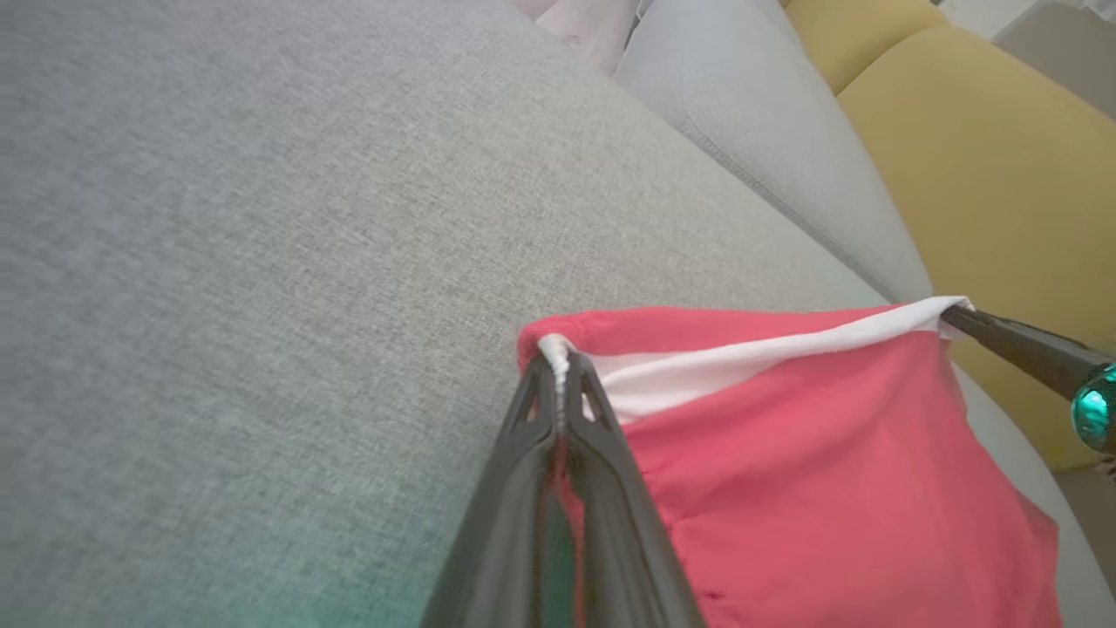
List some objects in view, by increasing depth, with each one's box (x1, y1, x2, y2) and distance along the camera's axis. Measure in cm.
- gray sofa: [0, 0, 1113, 626]; 10.8 cm
- light gray cushion: [615, 0, 931, 301]; 58.5 cm

